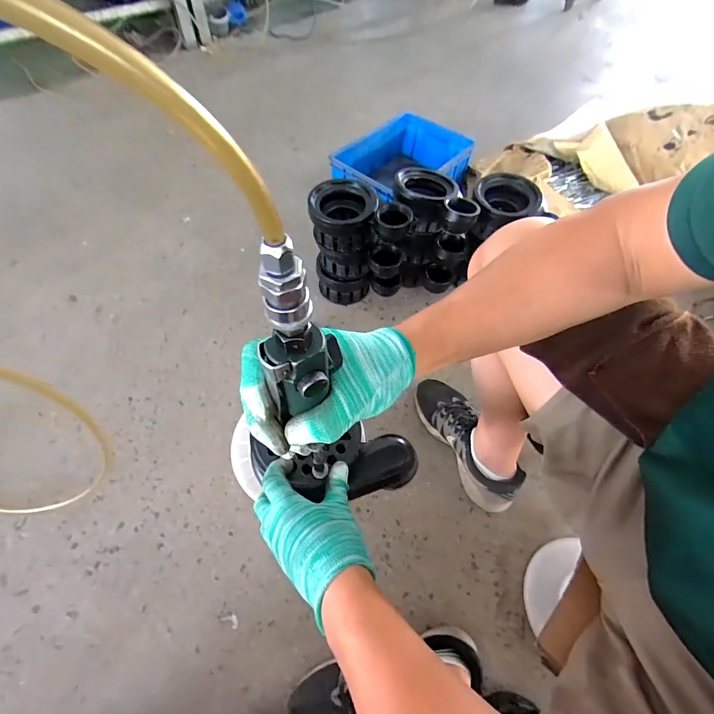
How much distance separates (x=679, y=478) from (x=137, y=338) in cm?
99.0

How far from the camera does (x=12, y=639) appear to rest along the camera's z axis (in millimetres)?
559

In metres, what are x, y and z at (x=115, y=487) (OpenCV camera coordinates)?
(-0.461, 0.249, 0.685)

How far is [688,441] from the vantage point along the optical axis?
289 millimetres

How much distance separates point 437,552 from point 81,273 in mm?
1096

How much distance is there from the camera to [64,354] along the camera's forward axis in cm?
80.5

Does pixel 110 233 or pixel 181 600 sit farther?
pixel 110 233

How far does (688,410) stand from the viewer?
296 millimetres

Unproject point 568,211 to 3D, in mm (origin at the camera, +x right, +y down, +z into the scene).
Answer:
(636, -437, 1078)

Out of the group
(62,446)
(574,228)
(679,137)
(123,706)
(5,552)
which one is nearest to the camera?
(574,228)

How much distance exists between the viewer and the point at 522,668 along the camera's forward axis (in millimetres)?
570

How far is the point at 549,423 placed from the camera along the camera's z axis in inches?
16.43

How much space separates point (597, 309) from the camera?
0.323 m

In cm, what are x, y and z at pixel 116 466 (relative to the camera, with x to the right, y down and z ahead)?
(-47.1, 21.5, 70.4)

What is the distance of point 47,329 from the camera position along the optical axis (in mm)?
841

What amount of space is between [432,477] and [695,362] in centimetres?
48.7

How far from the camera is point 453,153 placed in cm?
120.0

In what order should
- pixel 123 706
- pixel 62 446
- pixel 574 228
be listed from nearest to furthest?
pixel 574 228
pixel 123 706
pixel 62 446

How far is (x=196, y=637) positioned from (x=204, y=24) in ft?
7.086

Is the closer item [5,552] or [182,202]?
[5,552]

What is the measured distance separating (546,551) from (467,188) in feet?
3.413

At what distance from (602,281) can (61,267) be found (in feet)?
3.962

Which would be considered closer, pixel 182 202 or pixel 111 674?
pixel 111 674
